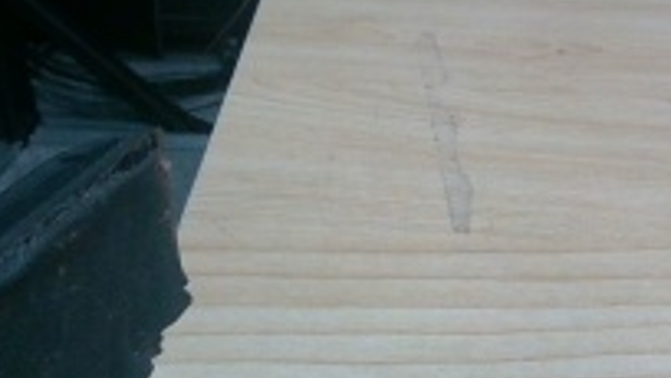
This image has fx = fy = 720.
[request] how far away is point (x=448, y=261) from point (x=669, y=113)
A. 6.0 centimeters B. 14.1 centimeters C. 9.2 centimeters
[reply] B
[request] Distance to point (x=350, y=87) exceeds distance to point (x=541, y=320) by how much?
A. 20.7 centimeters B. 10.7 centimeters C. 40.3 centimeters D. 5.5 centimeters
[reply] B
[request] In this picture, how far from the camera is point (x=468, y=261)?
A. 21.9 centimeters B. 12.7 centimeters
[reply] A
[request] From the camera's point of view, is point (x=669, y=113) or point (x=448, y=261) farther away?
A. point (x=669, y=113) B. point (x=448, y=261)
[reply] A
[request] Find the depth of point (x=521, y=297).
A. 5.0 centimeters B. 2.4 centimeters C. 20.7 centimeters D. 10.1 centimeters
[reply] C
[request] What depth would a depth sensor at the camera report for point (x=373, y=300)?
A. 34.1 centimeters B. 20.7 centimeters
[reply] B
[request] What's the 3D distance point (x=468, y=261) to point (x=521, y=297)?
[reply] 2.1 centimeters
